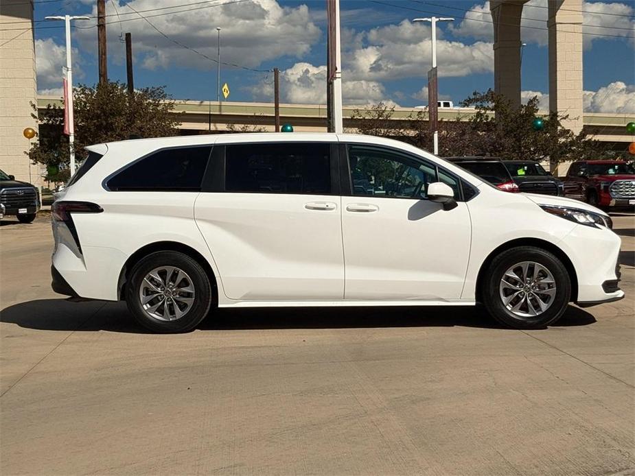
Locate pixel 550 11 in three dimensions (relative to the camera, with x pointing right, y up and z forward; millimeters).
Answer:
(12538, 12188, 40406)

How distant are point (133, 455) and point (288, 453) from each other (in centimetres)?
91

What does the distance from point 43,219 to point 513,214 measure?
78.5 ft

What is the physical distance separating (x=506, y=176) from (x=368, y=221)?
38.0ft

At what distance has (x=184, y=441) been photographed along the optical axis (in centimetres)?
462

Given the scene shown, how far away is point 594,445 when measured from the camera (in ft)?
14.7

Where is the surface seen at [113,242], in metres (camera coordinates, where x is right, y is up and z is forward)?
(-1.98, -0.04, 7.32)

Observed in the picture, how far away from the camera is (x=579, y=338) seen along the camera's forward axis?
7.18 metres

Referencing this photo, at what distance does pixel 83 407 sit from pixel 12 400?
649 mm

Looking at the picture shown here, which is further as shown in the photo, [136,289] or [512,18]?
[512,18]

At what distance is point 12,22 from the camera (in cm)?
3772

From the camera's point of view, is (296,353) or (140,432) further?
(296,353)

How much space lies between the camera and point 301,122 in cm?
6203

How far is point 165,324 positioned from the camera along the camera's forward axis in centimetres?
745

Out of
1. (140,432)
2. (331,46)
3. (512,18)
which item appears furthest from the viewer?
(512,18)

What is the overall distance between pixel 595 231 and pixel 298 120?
5552cm

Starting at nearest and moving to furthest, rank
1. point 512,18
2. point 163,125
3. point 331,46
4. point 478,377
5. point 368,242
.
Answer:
point 478,377, point 368,242, point 331,46, point 163,125, point 512,18

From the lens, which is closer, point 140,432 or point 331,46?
point 140,432

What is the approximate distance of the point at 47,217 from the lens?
29.0 metres

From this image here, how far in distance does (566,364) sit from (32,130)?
32.3 meters

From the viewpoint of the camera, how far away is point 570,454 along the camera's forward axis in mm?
4336

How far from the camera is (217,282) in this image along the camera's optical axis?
7.34 m

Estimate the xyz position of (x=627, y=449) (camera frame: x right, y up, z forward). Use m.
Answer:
(1.81, -1.24, 4.40)
